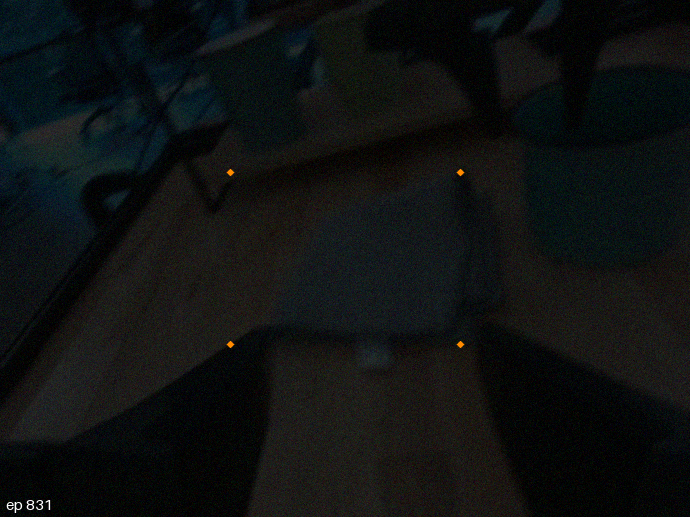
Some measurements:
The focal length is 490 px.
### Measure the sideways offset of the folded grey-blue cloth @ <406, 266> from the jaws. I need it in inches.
right by 1.9 inches

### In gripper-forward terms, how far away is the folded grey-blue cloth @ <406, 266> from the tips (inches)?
roughly 9.6 inches

